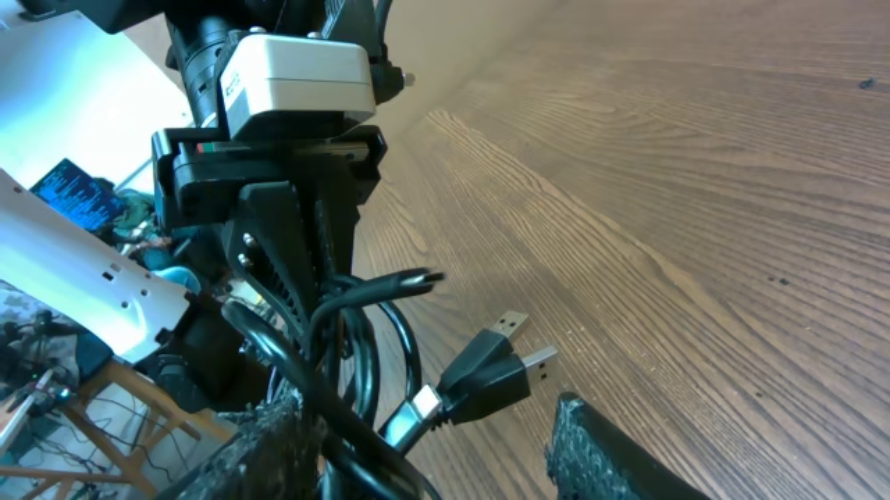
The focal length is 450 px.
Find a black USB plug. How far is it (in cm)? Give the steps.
Pixel: (498, 384)
Edge pixels: (442, 412), (556, 357)
Size in pixels = √((556 - 442)² + (412 - 357)²) = 127 px
Real size ≈ 4.3 cm
Depth = focal length × real size / size in pixels = 450 × 4.3 / 127 = 15.2 cm
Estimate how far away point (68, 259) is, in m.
0.35
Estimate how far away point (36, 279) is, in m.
0.34
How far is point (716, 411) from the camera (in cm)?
25.6
